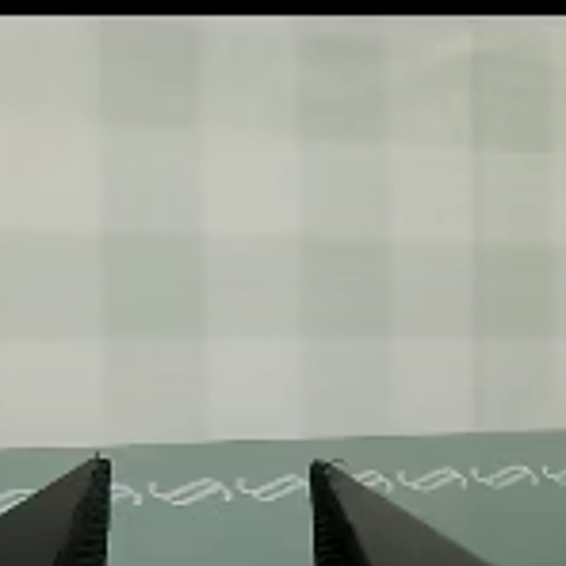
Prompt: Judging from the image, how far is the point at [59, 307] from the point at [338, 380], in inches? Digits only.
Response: 4.4

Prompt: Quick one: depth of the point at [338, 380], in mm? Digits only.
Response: 361

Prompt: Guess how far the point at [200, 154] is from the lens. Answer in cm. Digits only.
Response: 34.6

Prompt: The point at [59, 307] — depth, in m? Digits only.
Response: 0.324

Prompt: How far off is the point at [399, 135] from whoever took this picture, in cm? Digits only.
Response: 37.6

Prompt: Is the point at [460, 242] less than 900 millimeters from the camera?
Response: yes

